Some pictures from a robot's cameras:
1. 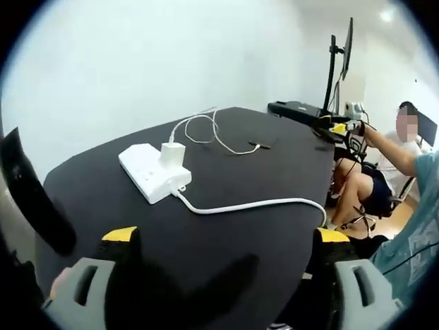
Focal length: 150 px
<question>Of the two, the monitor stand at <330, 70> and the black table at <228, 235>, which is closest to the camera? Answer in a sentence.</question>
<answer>In the comparison between the monitor stand at <330, 70> and the black table at <228, 235>, the closer to the camera is the black table.</answer>
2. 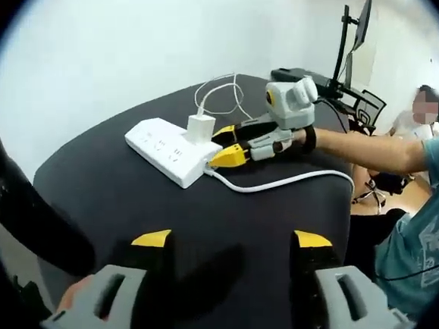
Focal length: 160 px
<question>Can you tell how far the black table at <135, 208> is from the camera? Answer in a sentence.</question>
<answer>Judging by eye, the black table at <135, 208> is 8.3 in from the camera.</answer>
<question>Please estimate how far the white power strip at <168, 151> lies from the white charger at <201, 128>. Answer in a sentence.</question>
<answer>The actual distance between the white power strip at <168, 151> and the white charger at <201, 128> is close to 2.6 in.</answer>
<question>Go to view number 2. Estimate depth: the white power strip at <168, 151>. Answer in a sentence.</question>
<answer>Seen from the camera, the white power strip at <168, 151> lies at a depth of 10.3 in.</answer>
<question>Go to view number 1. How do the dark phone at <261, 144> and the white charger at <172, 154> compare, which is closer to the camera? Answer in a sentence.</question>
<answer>Comparing the dark phone at <261, 144> with the white charger at <172, 154>, the nearer to the camera is the white charger.</answer>
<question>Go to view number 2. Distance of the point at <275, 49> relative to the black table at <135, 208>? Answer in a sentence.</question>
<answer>The black table at <135, 208> and the point at <275, 49> are 60.1 in apart.</answer>
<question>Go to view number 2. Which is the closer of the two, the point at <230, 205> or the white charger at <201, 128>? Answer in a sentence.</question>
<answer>From the camera's viewpoint, the closer of the point at <230, 205> and the white charger at <201, 128> is the point at <230, 205>.</answer>
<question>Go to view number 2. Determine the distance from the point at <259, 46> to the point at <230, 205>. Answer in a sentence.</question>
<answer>The real-world distance between the point at <259, 46> and the point at <230, 205> is approximately 46.3 in.</answer>
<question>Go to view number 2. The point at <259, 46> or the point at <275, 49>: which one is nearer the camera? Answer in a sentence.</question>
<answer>Weighing the point at <259, 46> against the point at <275, 49> for camera distance, the nearer is the point at <259, 46>.</answer>
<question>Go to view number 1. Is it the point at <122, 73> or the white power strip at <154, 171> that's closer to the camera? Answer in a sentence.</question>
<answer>The nearer to the camera, of the point at <122, 73> and the white power strip at <154, 171>, is the white power strip at <154, 171>.</answer>
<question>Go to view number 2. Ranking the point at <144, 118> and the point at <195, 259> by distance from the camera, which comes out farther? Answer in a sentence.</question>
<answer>Between the point at <144, 118> and the point at <195, 259>, the one lying at greater depth is the point at <144, 118>.</answer>
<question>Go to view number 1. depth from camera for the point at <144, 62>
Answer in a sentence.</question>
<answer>The camera sees the point at <144, 62> at a depth of 17.4 in.</answer>
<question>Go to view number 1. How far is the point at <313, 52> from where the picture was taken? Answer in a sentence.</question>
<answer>In camera coordinates, the point at <313, 52> has a depth of 59.5 in.</answer>
